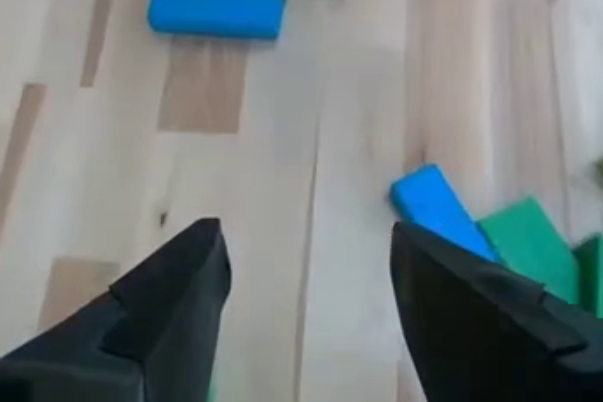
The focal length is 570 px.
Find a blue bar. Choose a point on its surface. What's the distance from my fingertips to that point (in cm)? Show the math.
Where the fingertips would meet: at (312, 242), depth: about 10.9 cm
Blue bar: at (214, 11), depth: about 32.1 cm
Ahead = object depth - fingertip depth = 32.1 - 10.9 = 21.2 cm
Right of the fingertips: about -3.5 cm
Down from the fingertips: about -9.6 cm
Straight-line distance = sqrt(ahead^2 + right^2 + down^2) = sqrt(21.2^2 + (-3.5)^2 + (-9.6)^2) = 23.5 cm
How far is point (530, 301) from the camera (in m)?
0.072
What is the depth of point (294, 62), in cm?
31.8
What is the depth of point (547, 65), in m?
0.296
